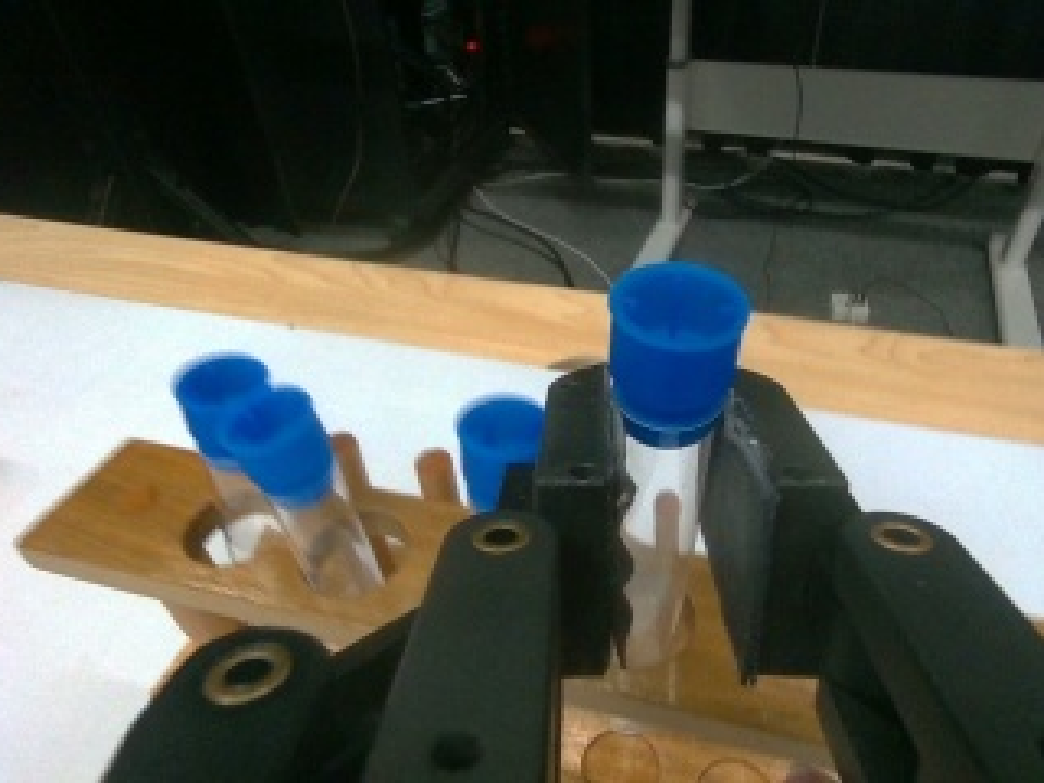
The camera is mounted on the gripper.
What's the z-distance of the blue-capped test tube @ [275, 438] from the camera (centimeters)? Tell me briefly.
Measured from the camera, the blue-capped test tube @ [275, 438] is 12.1 centimeters away.

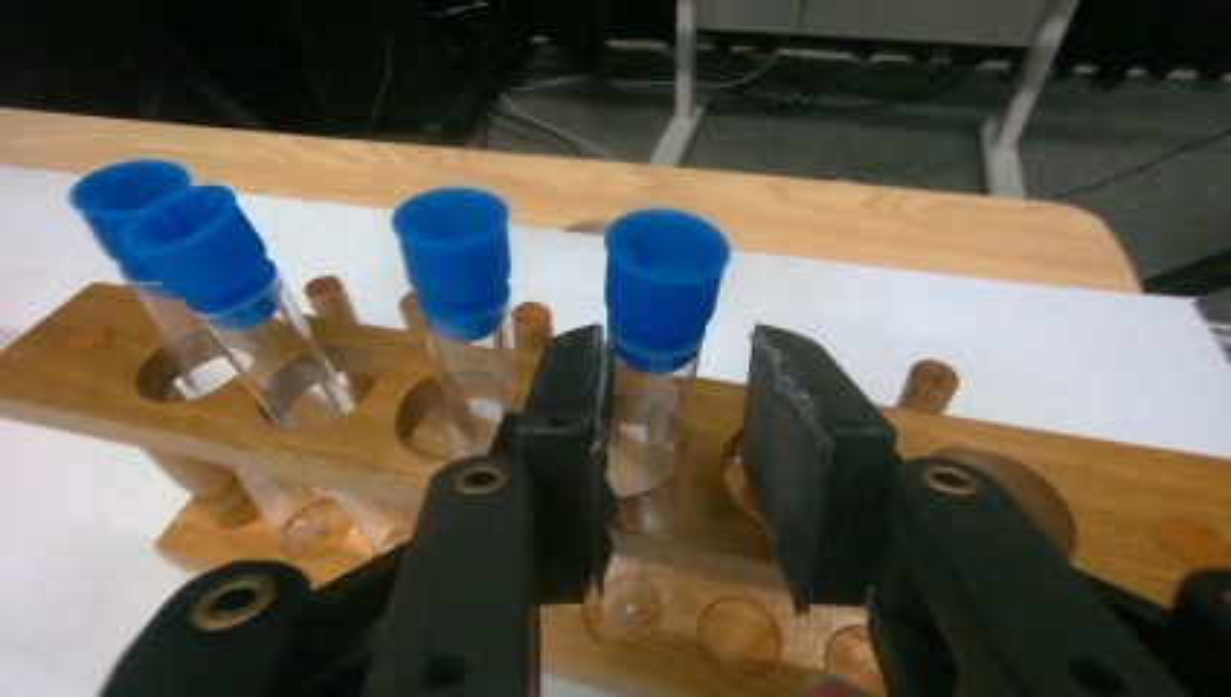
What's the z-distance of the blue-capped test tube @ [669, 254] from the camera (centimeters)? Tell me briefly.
Measured from the camera, the blue-capped test tube @ [669, 254] is 7.5 centimeters away.

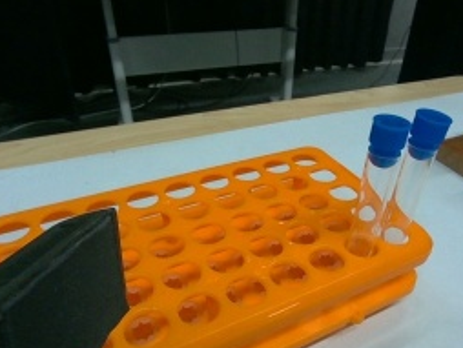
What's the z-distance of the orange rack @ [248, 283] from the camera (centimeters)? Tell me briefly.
Measured from the camera, the orange rack @ [248, 283] is 18.5 centimeters away.

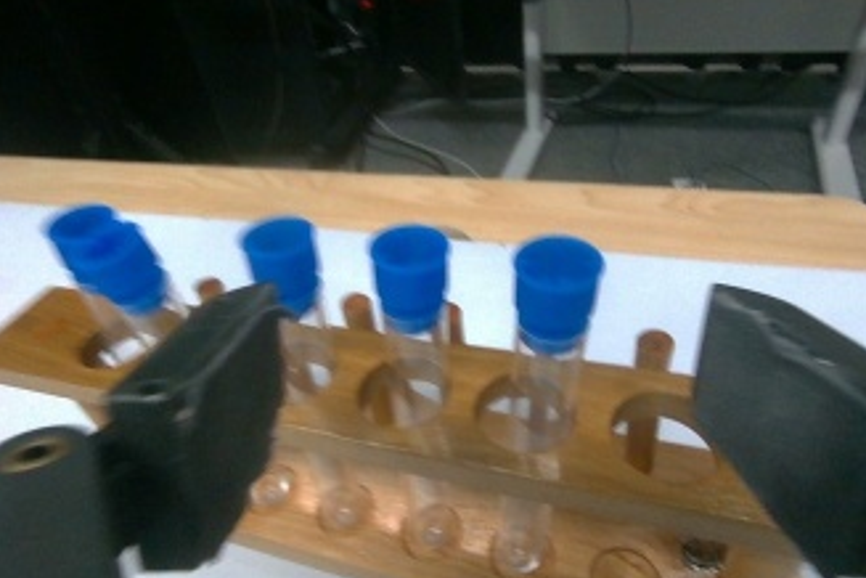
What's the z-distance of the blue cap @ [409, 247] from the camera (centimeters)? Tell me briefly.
Measured from the camera, the blue cap @ [409, 247] is 11.9 centimeters away.

